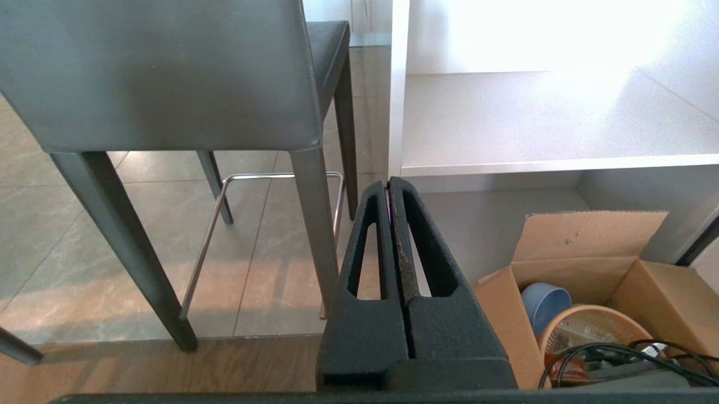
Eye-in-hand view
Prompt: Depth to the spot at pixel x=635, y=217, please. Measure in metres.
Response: About 0.600m.

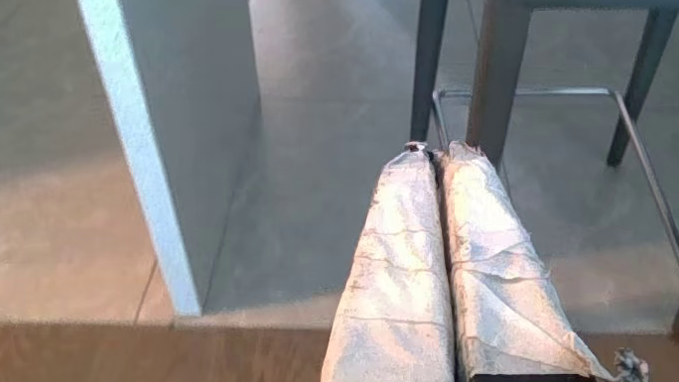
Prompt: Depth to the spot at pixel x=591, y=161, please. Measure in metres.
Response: About 1.224m.

